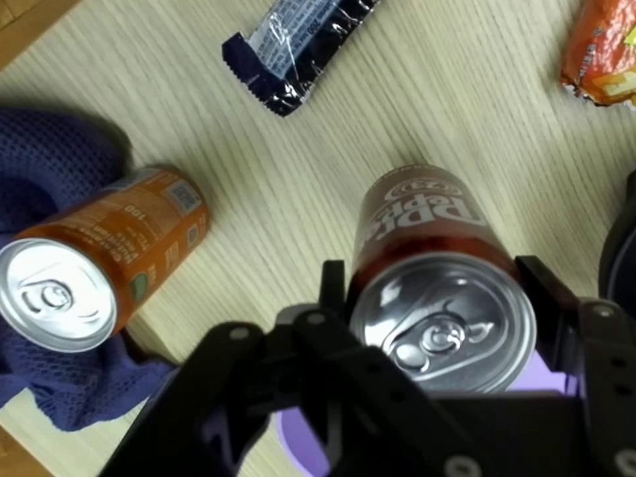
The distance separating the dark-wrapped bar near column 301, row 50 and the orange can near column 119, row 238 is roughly 11.9 centimetres.
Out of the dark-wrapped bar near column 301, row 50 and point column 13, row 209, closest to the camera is the dark-wrapped bar near column 301, row 50.
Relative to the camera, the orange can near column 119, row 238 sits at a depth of 20.8 centimetres.
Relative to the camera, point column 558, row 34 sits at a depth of 22.4 centimetres.
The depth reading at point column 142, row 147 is 28.3 centimetres.
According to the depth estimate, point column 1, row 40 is 100.4 centimetres from the camera.
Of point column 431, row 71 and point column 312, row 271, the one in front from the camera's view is point column 431, row 71.
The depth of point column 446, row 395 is 9.9 centimetres.
